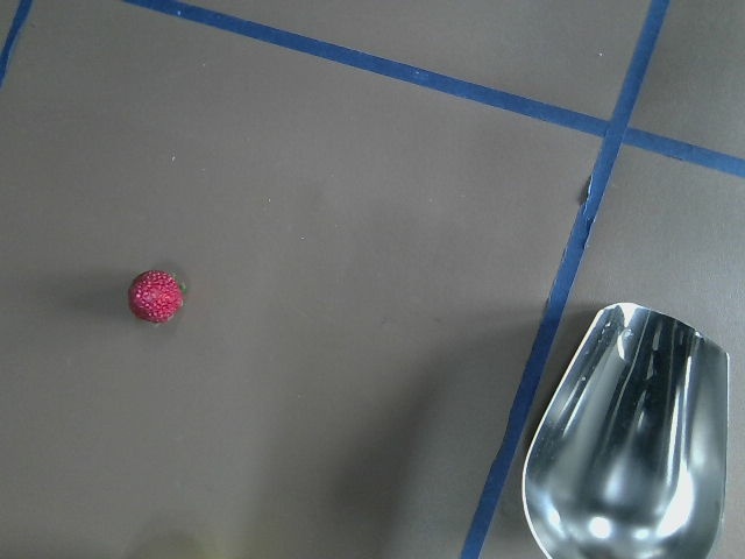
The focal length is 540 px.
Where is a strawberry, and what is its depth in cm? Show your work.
Position in the image: (156, 297)
Edge pixels: (155, 270), (155, 322)
Apparent size = 322 − 270 = 52 px
Physical size ≈ 3.1 cm
Distance from the camera = focal length × physical size ÷ apparent size = 540 × 3.1 ÷ 52 = 32.2 cm
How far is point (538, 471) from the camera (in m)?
0.288
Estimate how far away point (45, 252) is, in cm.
35.7
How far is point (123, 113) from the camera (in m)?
0.355
